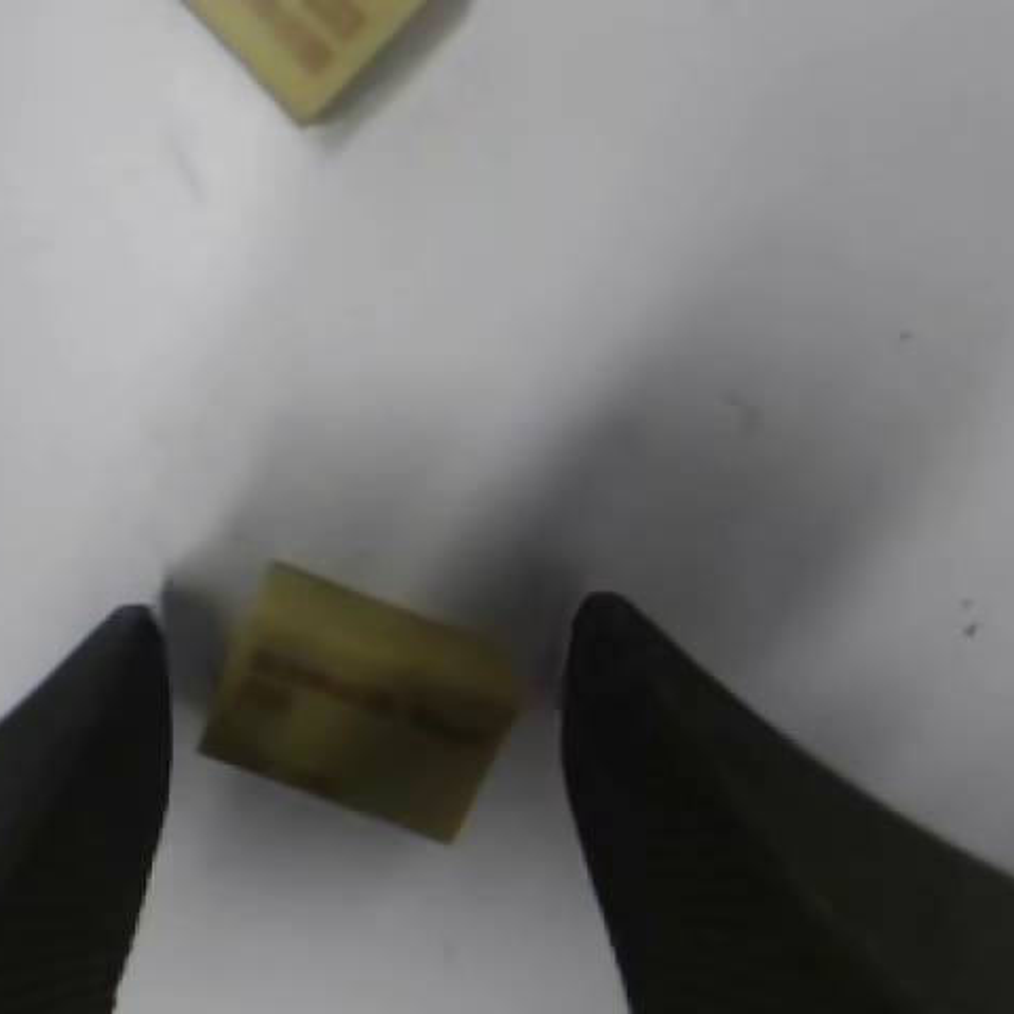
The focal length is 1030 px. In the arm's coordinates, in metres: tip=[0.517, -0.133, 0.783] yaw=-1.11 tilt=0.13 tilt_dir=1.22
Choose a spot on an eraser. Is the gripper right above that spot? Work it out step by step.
Eraser: at (360, 700)
Spot straight below the gripper: (370, 685)
Gap right in the image ≈ 0.000 m
Gap up in the image ≈ 0.006 m
Image right, in the arm's axes = (cos(yaw), sin(yaw)) = (cos(-1.11), sin(-1.11)) = (0.445, -0.896)
Image up, in the arm's axes = (-sin(yaw), cos(yaw)) = (0.896, 0.445)
Move = gap right × image right + gap up × image up = 0.000 × (0.445, -0.896) + 0.006 × (0.896, 0.445) = (0.005, 0.003) m
New position = tip + move = (0.517, -0.133) + (0.005, 0.003) = (0.522, -0.130) m
Distance to move = √(0.005² + 0.003²) = 0.006 m
Lined up (within 0.02 m)? 0.006 < 0.02, so yes
